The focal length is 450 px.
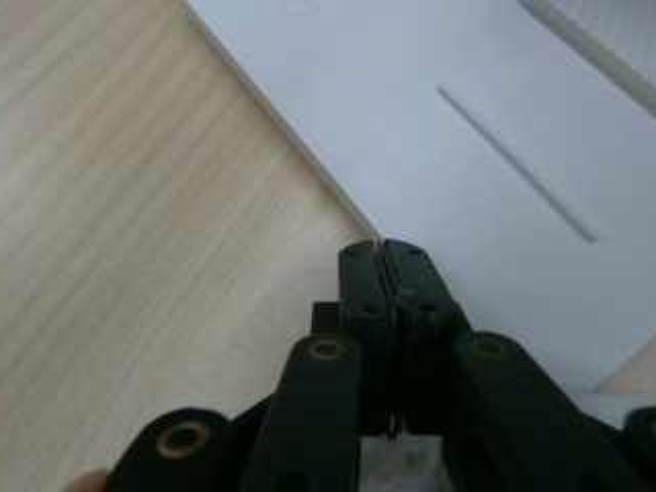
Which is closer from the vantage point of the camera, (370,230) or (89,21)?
(370,230)

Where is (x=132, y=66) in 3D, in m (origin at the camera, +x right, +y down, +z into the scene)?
(-0.063, -0.058, 0.146)

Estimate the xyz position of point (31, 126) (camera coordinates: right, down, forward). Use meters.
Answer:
(-0.091, -0.037, 0.139)

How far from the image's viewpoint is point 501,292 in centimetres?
9.6

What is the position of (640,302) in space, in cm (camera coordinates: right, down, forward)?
(6.7, 1.2, 9.3)

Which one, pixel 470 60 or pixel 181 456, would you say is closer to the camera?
pixel 181 456

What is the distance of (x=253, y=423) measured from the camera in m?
0.066

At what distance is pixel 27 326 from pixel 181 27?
10.4cm

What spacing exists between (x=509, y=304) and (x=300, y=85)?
78 millimetres

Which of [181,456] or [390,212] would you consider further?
[390,212]

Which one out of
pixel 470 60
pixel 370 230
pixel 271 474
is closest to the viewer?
pixel 271 474

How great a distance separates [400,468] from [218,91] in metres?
0.118

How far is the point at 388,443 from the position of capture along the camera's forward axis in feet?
0.258

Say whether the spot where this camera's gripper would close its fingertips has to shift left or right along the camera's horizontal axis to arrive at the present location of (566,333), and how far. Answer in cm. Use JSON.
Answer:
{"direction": "right", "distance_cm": 3.7}

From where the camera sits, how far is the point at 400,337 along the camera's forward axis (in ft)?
0.256

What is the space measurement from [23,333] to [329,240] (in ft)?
0.268

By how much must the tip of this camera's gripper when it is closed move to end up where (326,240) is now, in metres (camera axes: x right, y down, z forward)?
(-0.014, -0.009, 0.006)

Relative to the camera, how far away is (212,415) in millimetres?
62

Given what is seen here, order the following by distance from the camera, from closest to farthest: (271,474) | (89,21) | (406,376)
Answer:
1. (271,474)
2. (406,376)
3. (89,21)

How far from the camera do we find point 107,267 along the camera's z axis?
0.121 m

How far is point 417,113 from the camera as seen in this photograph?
11.8 cm

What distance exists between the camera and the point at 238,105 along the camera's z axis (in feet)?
0.451

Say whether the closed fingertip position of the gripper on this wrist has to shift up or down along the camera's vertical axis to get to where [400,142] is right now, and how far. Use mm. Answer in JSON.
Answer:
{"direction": "up", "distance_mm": 34}

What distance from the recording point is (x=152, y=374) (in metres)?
0.111

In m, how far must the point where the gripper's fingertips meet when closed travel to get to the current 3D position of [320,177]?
0.030

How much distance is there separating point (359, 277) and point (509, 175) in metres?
0.052

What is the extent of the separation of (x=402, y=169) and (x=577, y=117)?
5.1 centimetres
